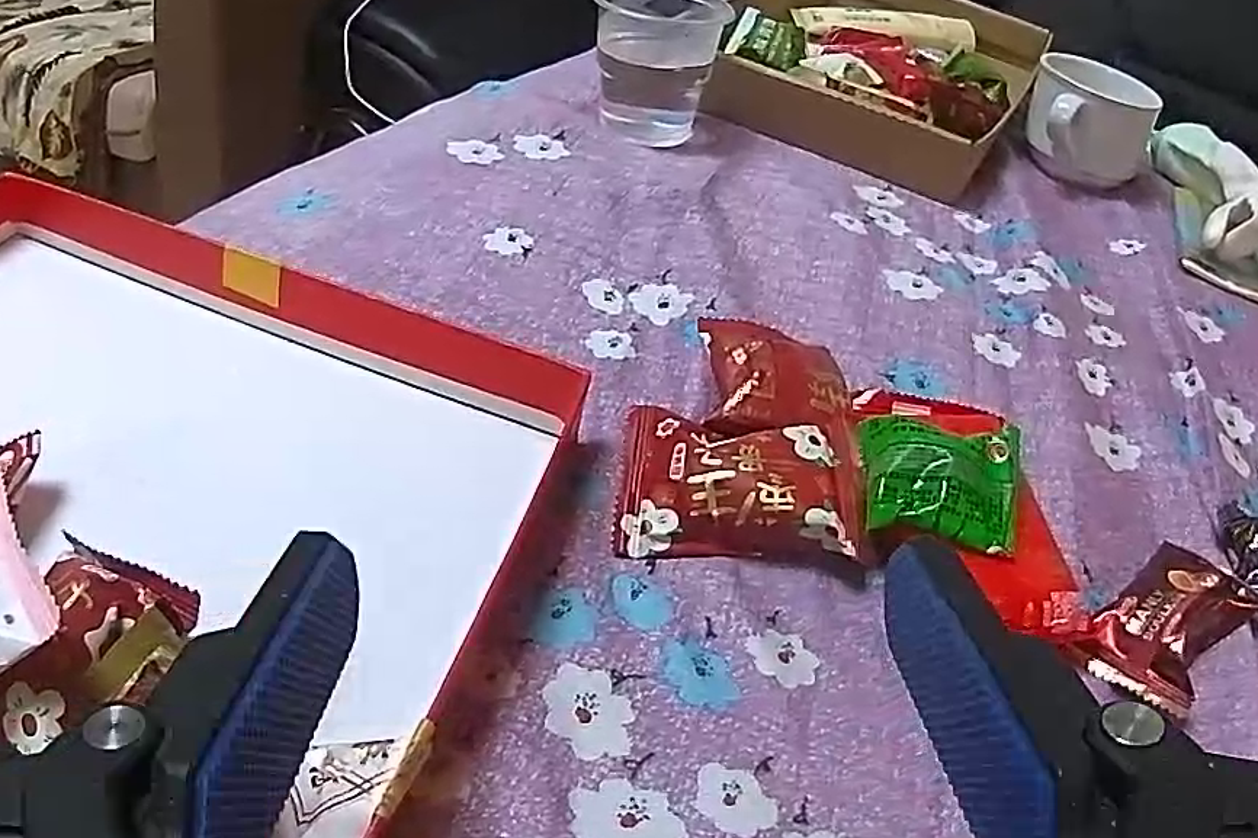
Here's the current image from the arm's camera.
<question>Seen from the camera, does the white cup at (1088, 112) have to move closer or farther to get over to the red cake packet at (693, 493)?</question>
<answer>closer</answer>
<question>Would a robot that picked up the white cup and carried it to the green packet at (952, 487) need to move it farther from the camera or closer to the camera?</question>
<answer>closer</answer>
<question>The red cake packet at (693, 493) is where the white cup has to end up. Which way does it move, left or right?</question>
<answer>left</answer>
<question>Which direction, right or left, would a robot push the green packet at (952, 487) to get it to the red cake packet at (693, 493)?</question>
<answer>left</answer>
